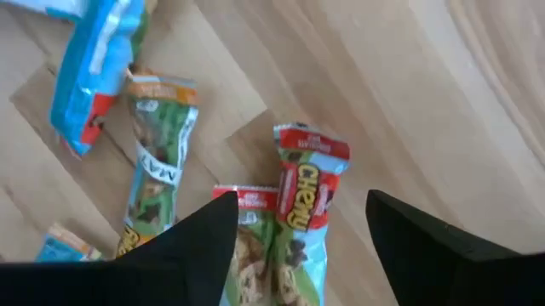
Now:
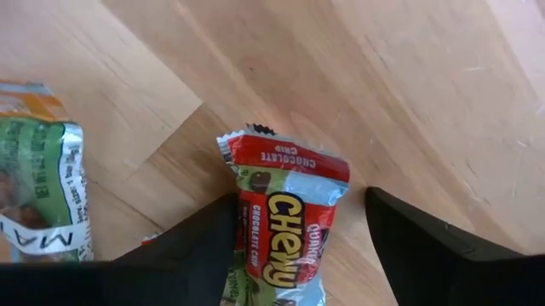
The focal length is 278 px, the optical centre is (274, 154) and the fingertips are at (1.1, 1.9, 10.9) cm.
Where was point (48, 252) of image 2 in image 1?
[162, 180]
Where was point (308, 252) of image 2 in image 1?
[318, 205]
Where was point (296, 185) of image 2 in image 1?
[317, 159]
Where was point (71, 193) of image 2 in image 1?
[180, 149]
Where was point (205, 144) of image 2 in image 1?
[263, 134]
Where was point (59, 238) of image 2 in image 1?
[169, 174]
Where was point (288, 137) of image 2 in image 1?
[316, 130]
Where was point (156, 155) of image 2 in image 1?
[232, 136]
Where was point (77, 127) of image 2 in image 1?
[196, 110]
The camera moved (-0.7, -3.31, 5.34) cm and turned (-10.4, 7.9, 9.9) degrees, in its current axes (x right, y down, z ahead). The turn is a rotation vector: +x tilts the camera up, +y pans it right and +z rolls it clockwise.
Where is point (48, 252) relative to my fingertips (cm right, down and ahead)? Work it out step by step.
In image 1: (162, 180)
Lens distortion: small
Without the rotation = (162, 180) rotated by (10.4, -7.9, -9.9) degrees = (118, 153)
Shift in y = 153 - 252 = -99 px
Pixels from centre = 153 - 154 = -1 px
Depth = (focal length · move down - pixels from centre · move ahead) / shift = (278 · (-3.31) - (-1) · 5.34) / (-99) = (-920.18 - (-5.34)) / (-99) = -914.84 / (-99) = 9.2 cm
Right of the camera = (x - centre x) · depth / focal length = (48 - 274) · 9.2 / 278 = -7.5 cm
Down from the camera = (y - centre y) · depth / focal length = (252 - 154) · 9.2 / 278 = 3.2 cm
From the fingertips = (right, down, depth) - fingertips = (-7.5, 3.2, 9.2) - (1.1, 1.9, 10.9) = (-8.6, 1.3, -1.7) cm
Would closing now pinch that exact spot? no
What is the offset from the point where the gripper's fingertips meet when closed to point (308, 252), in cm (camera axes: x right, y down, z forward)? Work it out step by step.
In image 1: (318, 205)
Lens distortion: small
Without the rotation = (318, 205) rotated by (10.4, -7.9, -9.9) degrees = (283, 149)
Shift in y = 149 - 252 = -103 px
Pixels from centre = 149 - 154 = -5 px
Depth = (focal length · move down - pixels from centre · move ahead) / shift = (278 · (-3.31) - (-5) · 5.34) / (-103) = (-920.18 - (-26.7)) / (-103) = -893.48 / (-103) = 8.7 cm
Right of the camera = (x - centre x) · depth / focal length = (308 - 274) · 8.7 / 278 = 1.1 cm
Down from the camera = (y - centre y) · depth / focal length = (252 - 154) · 8.7 / 278 = 3.1 cm
From the fingertips = (right, down, depth) - fingertips = (1.1, 3.1, 8.7) - (1.1, 1.9, 10.9) = (0.0, 1.2, -2.2) cm
Would closing now pinch that exact spot? maybe
